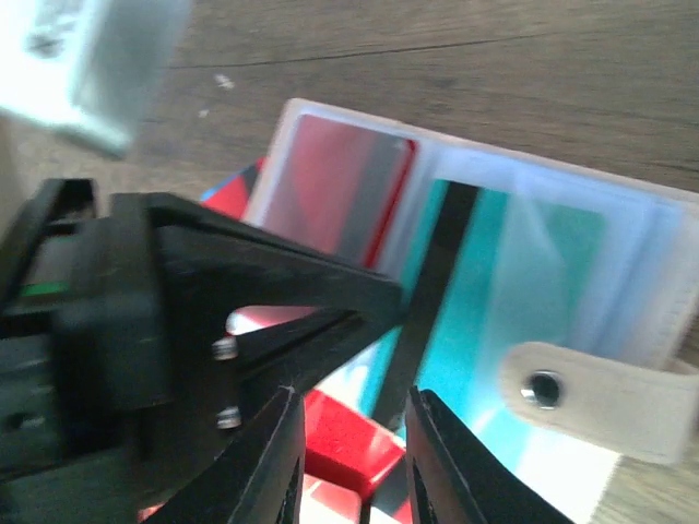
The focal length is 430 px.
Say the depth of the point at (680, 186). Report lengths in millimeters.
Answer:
113 mm
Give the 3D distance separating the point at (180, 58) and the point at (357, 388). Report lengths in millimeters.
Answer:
212 mm
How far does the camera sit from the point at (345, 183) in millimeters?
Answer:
161 mm
